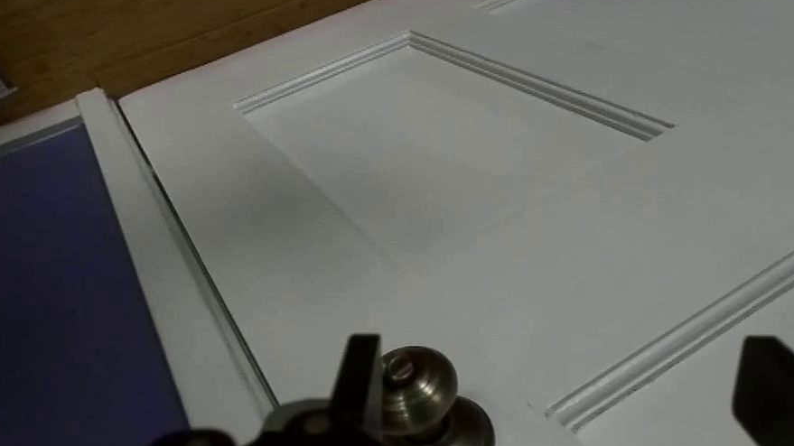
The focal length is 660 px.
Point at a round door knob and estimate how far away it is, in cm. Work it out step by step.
Pixel: (420, 379)
Endpoints: (420, 347), (420, 432)
Size in the image = 432 − 347 = 85 px
Physical size ≈ 4.4 cm
Distance = focal length × physical size / size in the image = 660 × 4.4 / 85 = 34.2 cm
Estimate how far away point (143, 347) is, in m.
0.508
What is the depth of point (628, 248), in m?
0.469
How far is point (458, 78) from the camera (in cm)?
81.5
